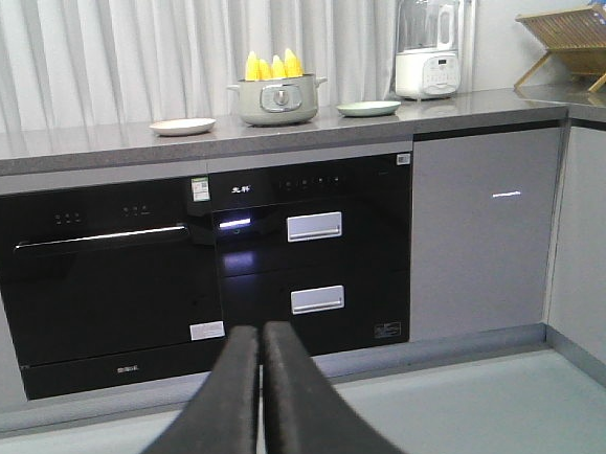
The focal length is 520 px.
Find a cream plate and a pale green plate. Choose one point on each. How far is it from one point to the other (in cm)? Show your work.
Cream plate: at (182, 126), depth ~ 158.9 cm
Pale green plate: at (367, 108), depth ~ 154.5 cm
Offset across the image ~ 55.8 cm
Depth offset = 158.9 - 154.5 = 4.4 cm
Total distance = sqrt(offset across the image**2 + depth offset**2) = sqrt(55.8**2 + 4.4**2) = 56.0 cm
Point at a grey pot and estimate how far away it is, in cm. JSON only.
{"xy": [276, 101], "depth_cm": 145.8}
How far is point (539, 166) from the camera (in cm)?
153.6
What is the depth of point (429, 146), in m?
1.465
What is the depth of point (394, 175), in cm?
148.4
